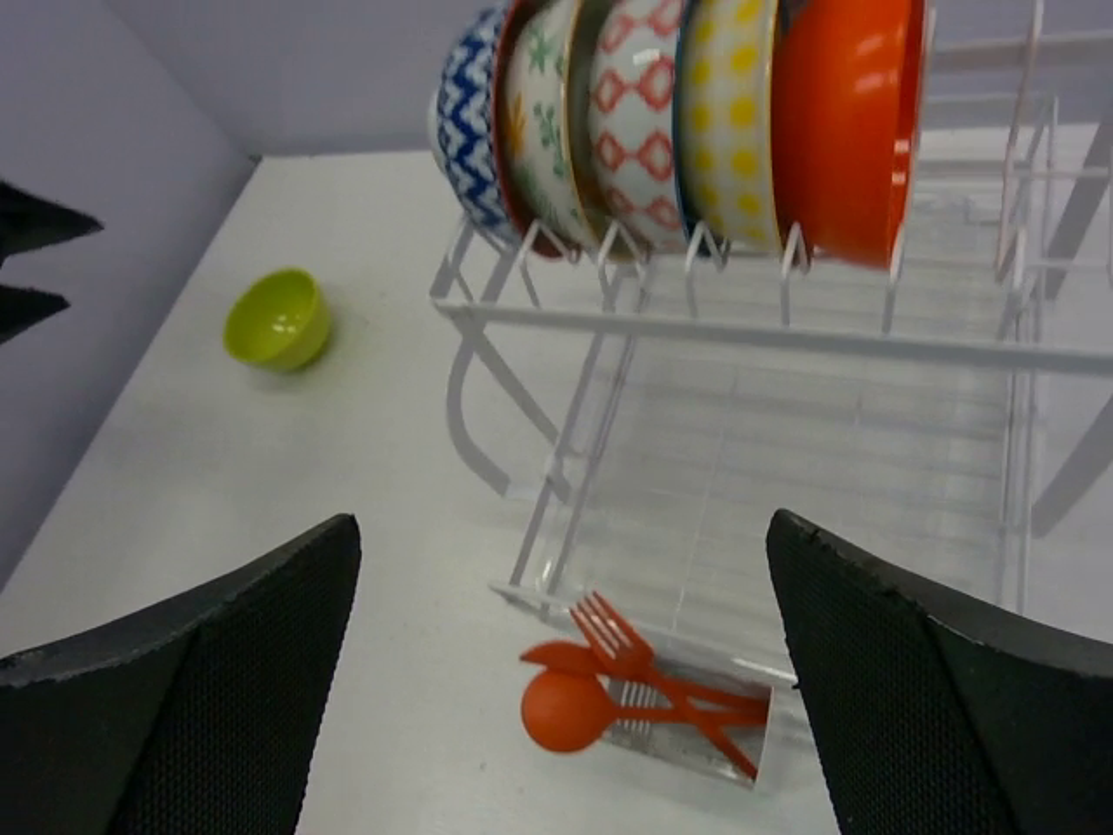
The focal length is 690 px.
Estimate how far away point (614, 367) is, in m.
0.577
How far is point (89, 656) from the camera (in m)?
0.075
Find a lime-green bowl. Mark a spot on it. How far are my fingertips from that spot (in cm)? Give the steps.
Where the fingertips would meet: at (564, 511), depth ≈ 14.9 cm
Lime-green bowl: at (280, 322), depth ≈ 71.1 cm
Ahead = object depth - fingertip depth = 71.1 - 14.9 = 56.2 cm
Right of the fingertips ≈ -30.1 cm
Down from the fingertips ≈ -12.8 cm
Total distance = √(ahead² + right² + down²) = √(56.2² + (-30.1)² + (-12.8)²) = 65.0 cm
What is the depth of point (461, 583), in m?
0.532
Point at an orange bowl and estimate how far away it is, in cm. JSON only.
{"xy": [847, 61], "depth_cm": 21.1}
